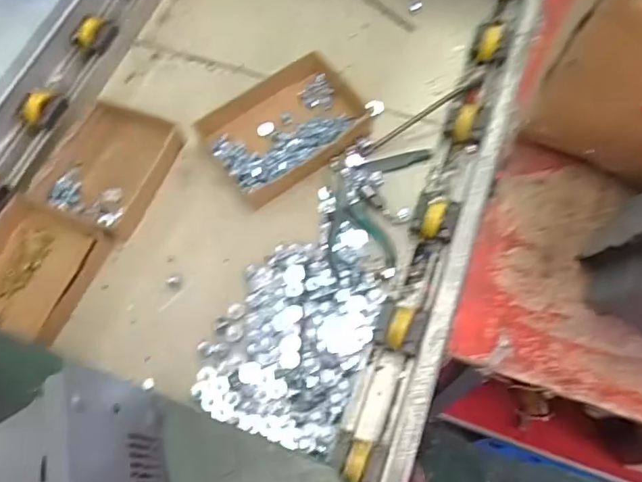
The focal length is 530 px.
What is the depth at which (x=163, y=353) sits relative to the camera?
0.633 metres

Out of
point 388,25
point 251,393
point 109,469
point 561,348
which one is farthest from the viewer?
point 388,25

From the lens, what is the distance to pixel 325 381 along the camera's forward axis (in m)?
0.592

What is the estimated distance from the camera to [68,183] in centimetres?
69.6

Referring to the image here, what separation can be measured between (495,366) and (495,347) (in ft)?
0.060

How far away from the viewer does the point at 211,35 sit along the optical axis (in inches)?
32.76

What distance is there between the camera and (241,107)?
724 millimetres

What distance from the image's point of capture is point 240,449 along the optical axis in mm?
500

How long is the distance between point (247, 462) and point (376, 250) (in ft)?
0.951

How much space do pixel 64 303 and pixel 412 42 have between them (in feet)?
2.041

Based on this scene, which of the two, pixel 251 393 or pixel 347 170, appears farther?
pixel 347 170

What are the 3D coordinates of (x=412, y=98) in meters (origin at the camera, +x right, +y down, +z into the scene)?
(0.137, -0.213, 0.783)

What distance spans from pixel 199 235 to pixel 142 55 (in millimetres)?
324

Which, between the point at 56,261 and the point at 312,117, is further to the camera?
the point at 312,117

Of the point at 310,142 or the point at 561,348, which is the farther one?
the point at 310,142

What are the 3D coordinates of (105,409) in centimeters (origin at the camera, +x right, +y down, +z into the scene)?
(-17.1, 13.3, 41.6)

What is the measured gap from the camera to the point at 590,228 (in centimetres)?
59.7

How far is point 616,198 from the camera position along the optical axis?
59.8cm

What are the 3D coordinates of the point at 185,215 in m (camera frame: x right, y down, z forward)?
(-0.177, -0.033, 0.687)

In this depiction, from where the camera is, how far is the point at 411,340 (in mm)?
580

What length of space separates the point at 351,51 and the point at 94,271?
1.628ft

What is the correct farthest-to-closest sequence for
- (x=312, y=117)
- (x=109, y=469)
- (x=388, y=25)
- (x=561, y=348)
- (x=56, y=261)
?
(x=388, y=25), (x=312, y=117), (x=56, y=261), (x=561, y=348), (x=109, y=469)

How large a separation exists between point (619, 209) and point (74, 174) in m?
0.680
